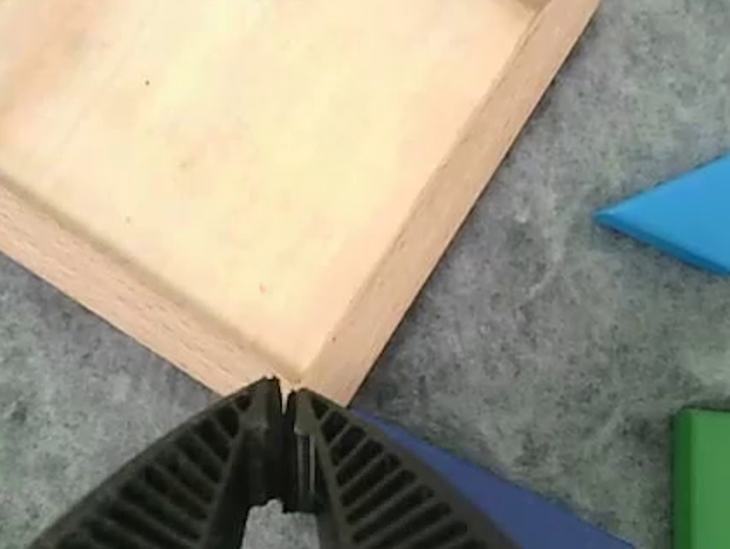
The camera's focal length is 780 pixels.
Please compute the straight-line distance between the small blue triangle at (701, 206) and the dark blue triangle at (521, 516). Report lengths in m. Number only.
=> 0.077
Please compute the straight-line distance between pixel (455, 253) and pixel (390, 297). Report lengths in m. Number only.
=> 0.019
Please compute the straight-line distance between pixel (549, 364) and pixel (229, 134). Report lengths in m. Number only.
=> 0.084
Please compute the straight-line distance between pixel (59, 116) and pixel (549, 156). Report lengths in m. Number only.
=> 0.105
Estimate depth: pixel (80, 146). Report lengths in m. Number only.
=> 0.158
How far does the small blue triangle at (701, 206) lie from the point of view of this shot, in m? Number only.
=> 0.171
Tell me the distance from the camera to pixel (549, 156). Report lengths in m. Number only.
=> 0.175
Give me the range from the camera to the dark blue triangle at (521, 516). Report lengths in m. Number only.
=> 0.156
